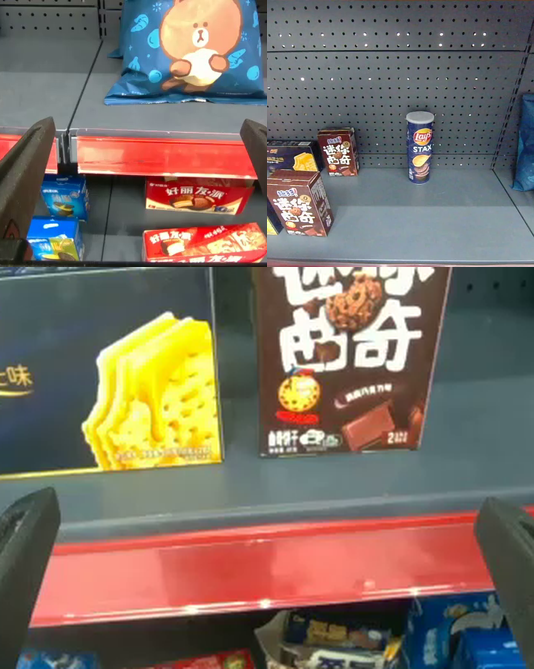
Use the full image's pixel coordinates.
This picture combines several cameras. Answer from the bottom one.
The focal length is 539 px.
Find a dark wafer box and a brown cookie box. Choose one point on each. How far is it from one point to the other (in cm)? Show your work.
Dark wafer box: at (44, 364), depth ≈ 26.0 cm
Brown cookie box: at (353, 340), depth ≈ 26.3 cm
Offset in the image plane ≈ 15.1 cm
Depth offset = 26.3 − 26.0 = 0.3 cm
Distance = √(offset in the image plane² + depth offset²) = √(15.1² + 0.3²) = 15.1 cm
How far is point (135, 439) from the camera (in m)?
0.284
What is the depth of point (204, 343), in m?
0.257
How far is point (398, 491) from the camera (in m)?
0.269
